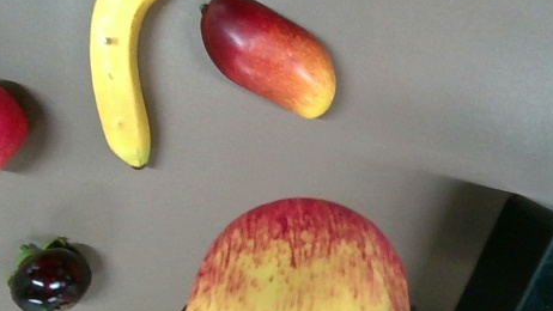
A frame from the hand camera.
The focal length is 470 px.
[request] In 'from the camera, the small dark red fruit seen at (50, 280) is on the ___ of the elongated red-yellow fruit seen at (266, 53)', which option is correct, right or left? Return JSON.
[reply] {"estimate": "left"}
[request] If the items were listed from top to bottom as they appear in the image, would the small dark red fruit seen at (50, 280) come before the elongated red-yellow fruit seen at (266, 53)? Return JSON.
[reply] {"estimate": "no"}
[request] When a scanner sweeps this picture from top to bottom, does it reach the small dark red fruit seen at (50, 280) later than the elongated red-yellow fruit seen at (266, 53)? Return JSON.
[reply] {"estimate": "yes"}
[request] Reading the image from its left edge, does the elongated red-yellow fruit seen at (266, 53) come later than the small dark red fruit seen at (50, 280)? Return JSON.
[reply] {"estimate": "yes"}
